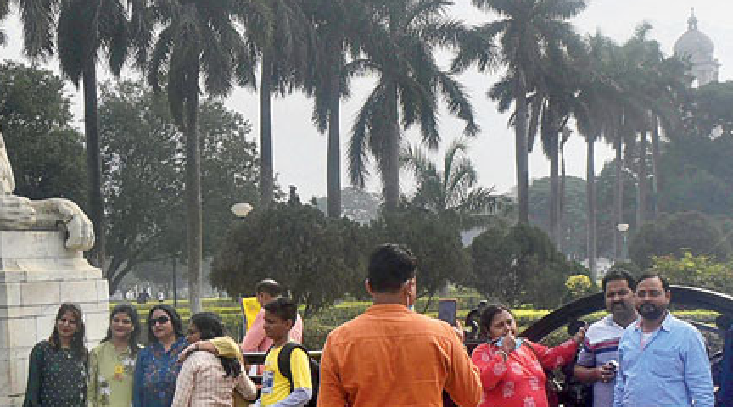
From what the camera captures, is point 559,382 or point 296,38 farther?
point 296,38

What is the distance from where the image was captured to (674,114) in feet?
191

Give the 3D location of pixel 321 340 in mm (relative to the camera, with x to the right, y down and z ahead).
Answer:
(-852, 2606, 23579)

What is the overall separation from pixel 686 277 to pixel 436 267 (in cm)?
676

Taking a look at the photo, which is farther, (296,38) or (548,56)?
(548,56)

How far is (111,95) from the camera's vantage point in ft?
128

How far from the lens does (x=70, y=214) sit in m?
8.30

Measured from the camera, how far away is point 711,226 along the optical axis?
44372mm

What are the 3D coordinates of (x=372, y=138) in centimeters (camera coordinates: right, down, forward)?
(18, -188, 3557)

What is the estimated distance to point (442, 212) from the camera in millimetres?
34348

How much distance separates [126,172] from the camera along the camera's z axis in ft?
123

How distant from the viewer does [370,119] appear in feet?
116

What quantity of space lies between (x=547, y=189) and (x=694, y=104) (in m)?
13.7

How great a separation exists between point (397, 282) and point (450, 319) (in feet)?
10.8

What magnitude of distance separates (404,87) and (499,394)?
29132mm

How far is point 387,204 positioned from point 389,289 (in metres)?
29.1

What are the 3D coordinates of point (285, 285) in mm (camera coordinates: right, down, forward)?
(-1615, 1657, 24916)

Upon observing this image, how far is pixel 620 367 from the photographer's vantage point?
598 cm

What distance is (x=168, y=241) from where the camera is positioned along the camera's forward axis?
37.7 meters

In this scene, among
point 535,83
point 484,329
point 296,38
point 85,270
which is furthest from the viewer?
point 535,83

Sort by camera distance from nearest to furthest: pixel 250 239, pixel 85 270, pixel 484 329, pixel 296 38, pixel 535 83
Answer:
pixel 484 329, pixel 85 270, pixel 250 239, pixel 296 38, pixel 535 83

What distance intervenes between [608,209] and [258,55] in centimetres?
4466
